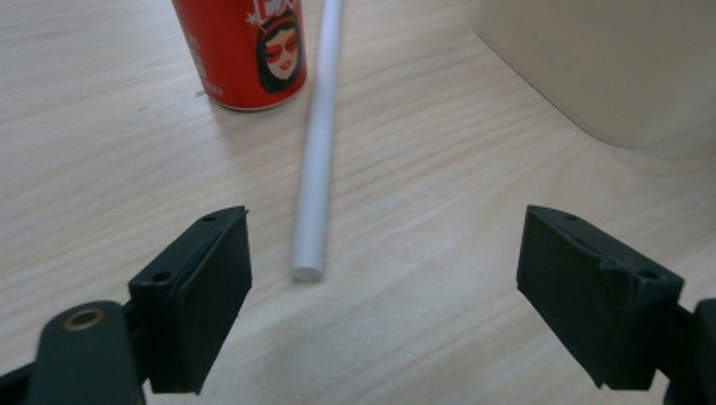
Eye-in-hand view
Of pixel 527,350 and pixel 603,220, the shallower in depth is pixel 527,350.
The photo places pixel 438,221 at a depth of 6.2 inches.
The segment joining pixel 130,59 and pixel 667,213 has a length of 11.5 inches.
